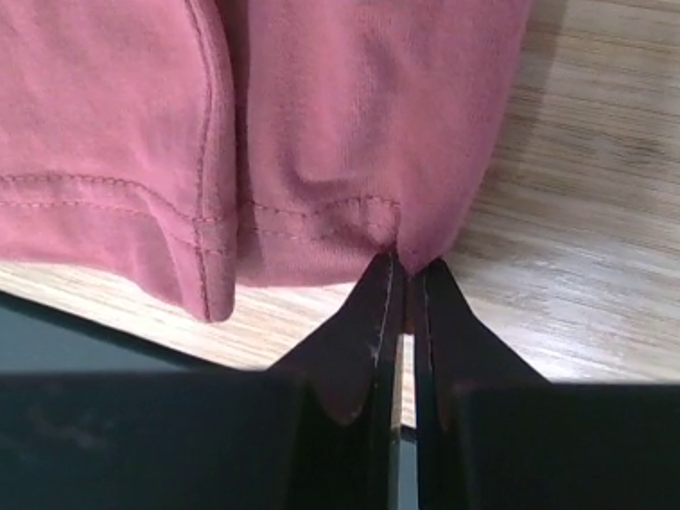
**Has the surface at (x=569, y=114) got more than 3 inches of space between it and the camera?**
Yes.

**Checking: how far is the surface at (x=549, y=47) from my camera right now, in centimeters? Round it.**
About 11 centimeters.

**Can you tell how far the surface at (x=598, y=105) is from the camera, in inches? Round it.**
Roughly 4 inches.

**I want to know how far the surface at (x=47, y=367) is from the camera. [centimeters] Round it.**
25 centimeters or so.

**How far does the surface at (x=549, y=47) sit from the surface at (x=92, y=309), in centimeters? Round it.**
I'd say 16 centimeters.

